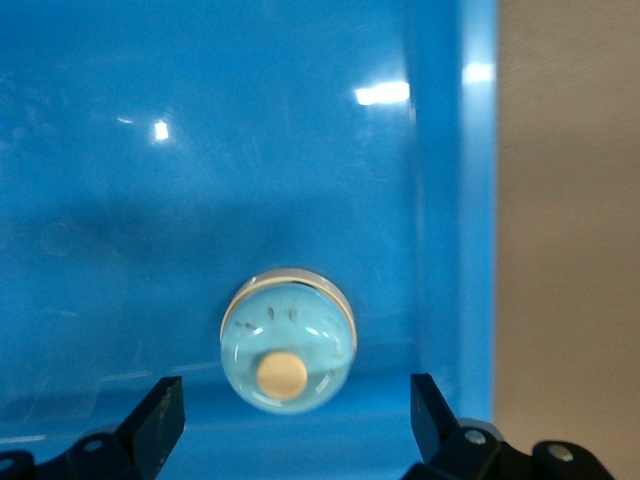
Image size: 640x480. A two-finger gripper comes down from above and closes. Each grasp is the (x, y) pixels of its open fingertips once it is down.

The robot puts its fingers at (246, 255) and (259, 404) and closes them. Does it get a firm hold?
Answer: Yes

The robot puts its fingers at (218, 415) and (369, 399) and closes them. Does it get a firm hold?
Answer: No

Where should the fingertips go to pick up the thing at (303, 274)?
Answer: [[201, 317], [372, 341]]

